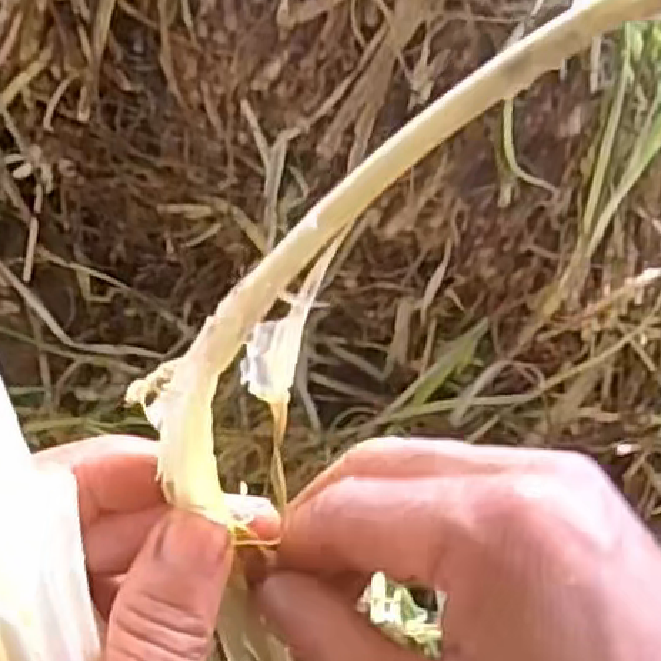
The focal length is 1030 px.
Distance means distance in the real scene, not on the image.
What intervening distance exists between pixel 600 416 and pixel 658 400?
61 mm

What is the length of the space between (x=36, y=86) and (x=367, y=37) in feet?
0.698

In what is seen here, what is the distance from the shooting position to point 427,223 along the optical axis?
1.978 feet

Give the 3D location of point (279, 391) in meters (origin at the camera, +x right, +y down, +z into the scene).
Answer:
(-0.010, 0.013, 0.204)

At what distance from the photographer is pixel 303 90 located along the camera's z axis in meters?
0.567

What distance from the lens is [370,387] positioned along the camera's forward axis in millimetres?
699

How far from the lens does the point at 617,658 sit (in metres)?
0.188

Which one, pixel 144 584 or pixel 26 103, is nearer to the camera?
pixel 144 584

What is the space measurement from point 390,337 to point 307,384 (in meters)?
0.083

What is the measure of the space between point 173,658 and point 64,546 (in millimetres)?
34

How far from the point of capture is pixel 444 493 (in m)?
0.205

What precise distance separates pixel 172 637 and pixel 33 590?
0.036m

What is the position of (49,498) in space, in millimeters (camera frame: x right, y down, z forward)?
(-47, 29, 172)

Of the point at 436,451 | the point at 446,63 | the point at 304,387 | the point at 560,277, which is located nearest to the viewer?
the point at 436,451

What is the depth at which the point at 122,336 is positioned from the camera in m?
0.774

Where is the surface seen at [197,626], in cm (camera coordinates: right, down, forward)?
(-2.6, 5.9, 19.9)

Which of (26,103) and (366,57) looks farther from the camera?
(26,103)

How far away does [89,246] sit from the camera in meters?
0.760

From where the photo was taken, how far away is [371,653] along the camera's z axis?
209 millimetres

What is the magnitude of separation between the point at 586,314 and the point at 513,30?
17.3cm

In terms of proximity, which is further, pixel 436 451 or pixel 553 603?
pixel 436 451

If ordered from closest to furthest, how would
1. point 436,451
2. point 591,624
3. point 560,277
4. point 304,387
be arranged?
point 591,624 → point 436,451 → point 560,277 → point 304,387

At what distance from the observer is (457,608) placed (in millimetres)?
197
